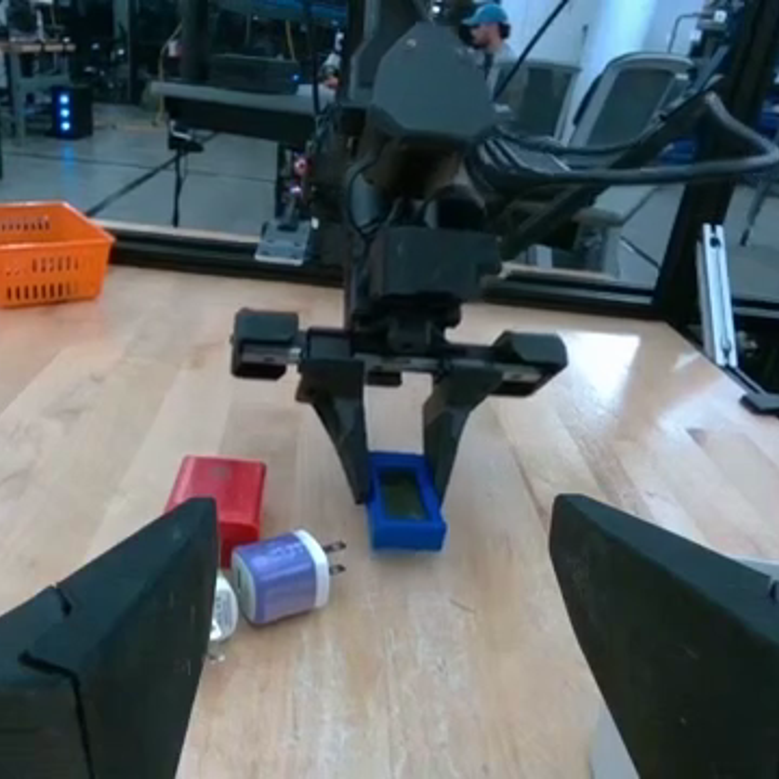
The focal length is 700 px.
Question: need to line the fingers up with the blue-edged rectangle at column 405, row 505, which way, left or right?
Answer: It's right for the blue-edged rectangle at column 405, row 505.

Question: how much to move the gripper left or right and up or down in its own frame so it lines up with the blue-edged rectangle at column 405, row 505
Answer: Move the gripper 3.3cm right and 11.4cm down.

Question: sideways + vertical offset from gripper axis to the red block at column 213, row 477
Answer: Move 6.2cm left and 10.0cm down.

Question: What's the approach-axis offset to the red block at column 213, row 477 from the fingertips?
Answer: 21.6cm in the pointing direction.

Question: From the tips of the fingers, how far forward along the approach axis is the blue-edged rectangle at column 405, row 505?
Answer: 21.4cm or so.

